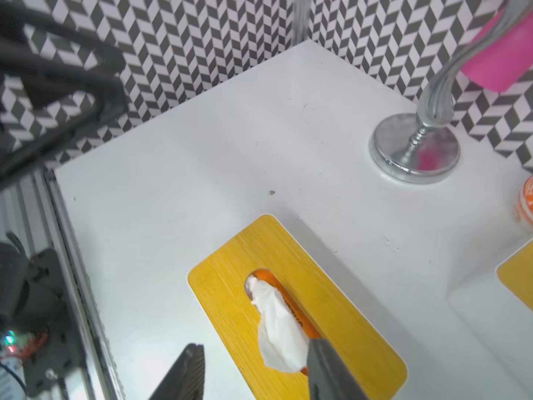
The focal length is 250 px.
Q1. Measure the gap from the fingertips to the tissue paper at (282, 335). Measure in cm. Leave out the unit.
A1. 14.1

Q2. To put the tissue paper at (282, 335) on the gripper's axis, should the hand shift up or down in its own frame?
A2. down

